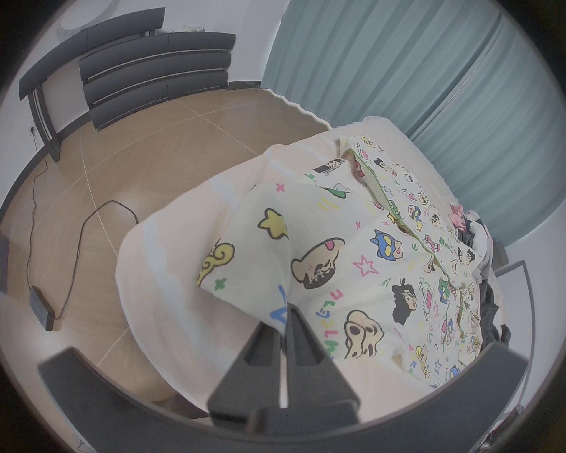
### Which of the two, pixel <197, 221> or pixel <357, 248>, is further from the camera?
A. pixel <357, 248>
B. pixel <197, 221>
A. pixel <357, 248>

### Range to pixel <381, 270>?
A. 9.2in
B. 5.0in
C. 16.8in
B. 5.0in

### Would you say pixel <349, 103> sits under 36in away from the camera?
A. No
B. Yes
A. No

